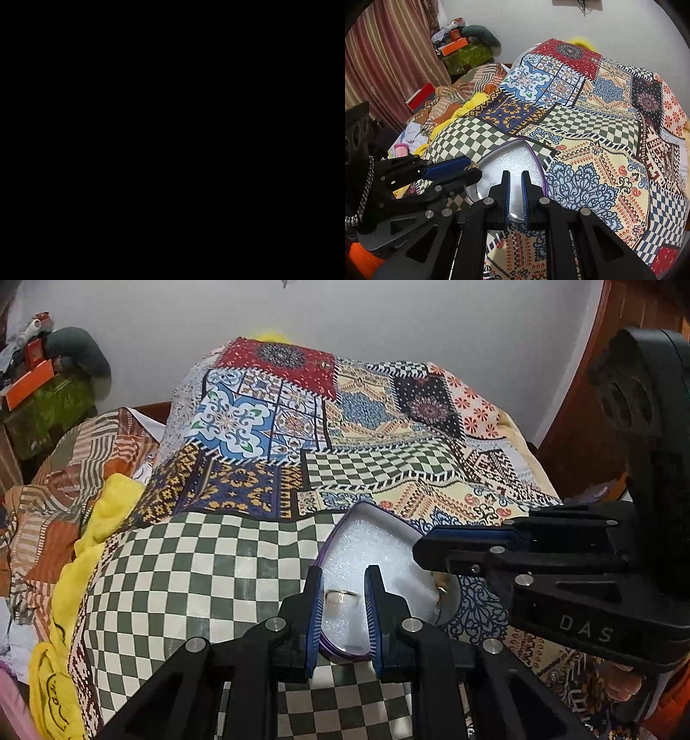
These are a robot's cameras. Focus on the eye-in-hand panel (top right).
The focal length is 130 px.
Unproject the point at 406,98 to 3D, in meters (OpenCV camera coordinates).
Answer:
(-1.265, -0.518, 1.148)

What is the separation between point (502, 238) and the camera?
0.14 m

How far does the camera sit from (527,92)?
1.093ft

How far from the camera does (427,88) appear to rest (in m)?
0.89

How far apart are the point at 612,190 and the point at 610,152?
6.2 centimetres

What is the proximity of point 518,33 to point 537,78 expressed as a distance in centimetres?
113.5

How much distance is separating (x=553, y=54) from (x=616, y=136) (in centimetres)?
34.9

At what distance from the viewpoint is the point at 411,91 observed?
117.6cm

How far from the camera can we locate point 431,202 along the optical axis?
82 mm

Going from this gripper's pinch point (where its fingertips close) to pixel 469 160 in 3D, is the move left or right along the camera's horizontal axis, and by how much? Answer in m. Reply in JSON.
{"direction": "left", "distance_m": 0.052}

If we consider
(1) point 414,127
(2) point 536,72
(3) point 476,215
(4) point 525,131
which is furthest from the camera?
(1) point 414,127

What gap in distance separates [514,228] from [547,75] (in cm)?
38.0

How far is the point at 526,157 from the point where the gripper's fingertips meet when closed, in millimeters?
42

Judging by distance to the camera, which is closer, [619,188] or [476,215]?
[476,215]

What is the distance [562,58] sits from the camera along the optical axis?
0.36 metres

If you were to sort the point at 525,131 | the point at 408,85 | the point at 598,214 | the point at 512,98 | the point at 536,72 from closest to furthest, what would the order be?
1. the point at 598,214
2. the point at 525,131
3. the point at 512,98
4. the point at 536,72
5. the point at 408,85

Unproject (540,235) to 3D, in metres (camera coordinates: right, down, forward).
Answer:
(0.034, 0.113, 0.131)

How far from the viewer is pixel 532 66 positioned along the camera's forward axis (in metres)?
0.36

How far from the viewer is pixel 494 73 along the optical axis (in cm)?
79.3

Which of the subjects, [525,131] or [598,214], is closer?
[598,214]

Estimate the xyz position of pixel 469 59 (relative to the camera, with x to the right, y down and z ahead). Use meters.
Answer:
(-0.461, -0.876, 1.161)

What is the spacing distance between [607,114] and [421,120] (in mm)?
864

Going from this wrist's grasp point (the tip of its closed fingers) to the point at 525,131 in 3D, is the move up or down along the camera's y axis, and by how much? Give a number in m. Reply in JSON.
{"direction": "up", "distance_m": 0.056}

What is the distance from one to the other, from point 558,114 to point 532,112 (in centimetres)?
5.7

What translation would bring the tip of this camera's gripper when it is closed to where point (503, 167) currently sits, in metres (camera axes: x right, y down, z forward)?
(-0.014, -0.004, 0.038)

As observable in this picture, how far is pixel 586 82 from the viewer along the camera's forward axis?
1.098ft

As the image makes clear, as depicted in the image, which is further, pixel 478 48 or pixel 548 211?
pixel 478 48
